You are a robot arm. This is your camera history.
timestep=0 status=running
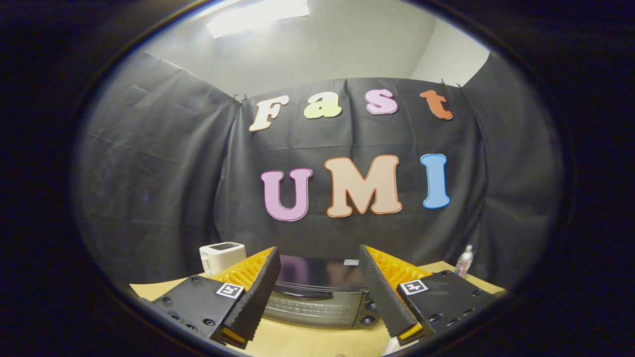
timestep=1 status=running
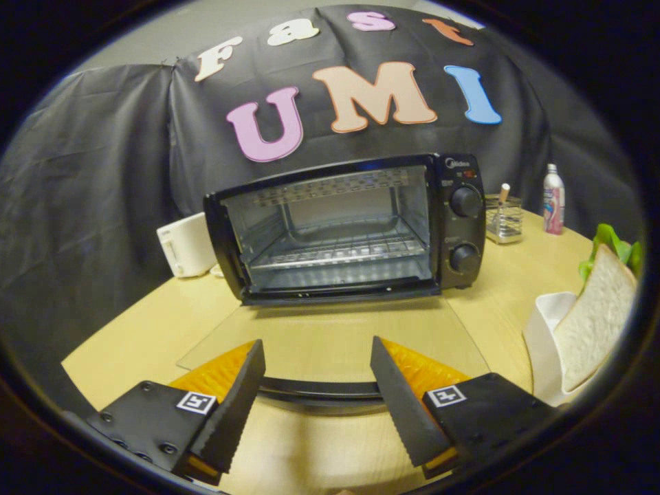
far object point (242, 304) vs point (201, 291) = Point (201, 291).
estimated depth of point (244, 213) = 11.9 inches.
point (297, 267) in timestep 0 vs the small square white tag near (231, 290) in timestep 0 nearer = The small square white tag near (231, 290) in timestep 0.
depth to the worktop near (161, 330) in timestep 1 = 11.6 inches.
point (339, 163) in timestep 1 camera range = 9.3 inches.
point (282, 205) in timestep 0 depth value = 33.2 inches.
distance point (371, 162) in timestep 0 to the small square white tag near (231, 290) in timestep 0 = 30.9 inches.
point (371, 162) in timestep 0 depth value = 30.0 inches.
